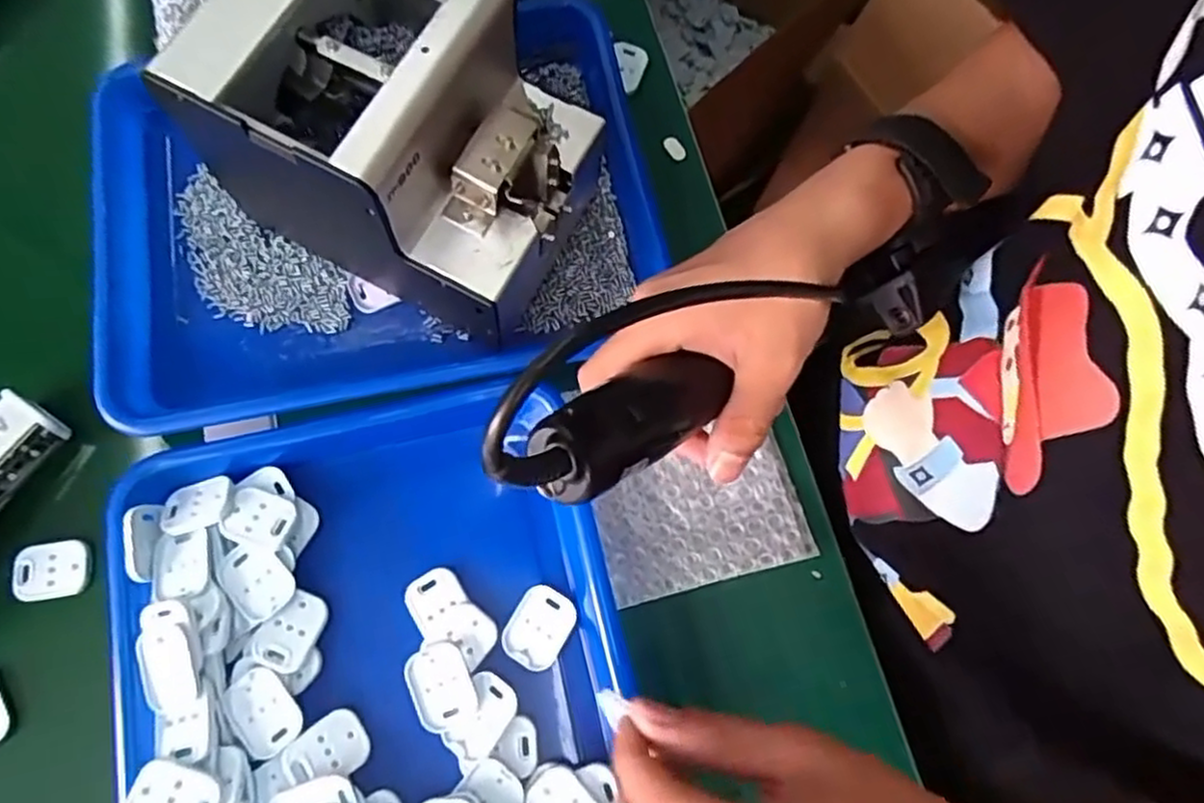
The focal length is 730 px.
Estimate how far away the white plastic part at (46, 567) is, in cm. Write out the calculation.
Edge pixels: (11, 571), (91, 571)
Actual span ≈ 4.4 cm
Apparent span = 91 - 11 = 80 px
Distance from the camera = focal length · actual span / apparent span = 730 · 4.4 / 80 = 40.2 cm
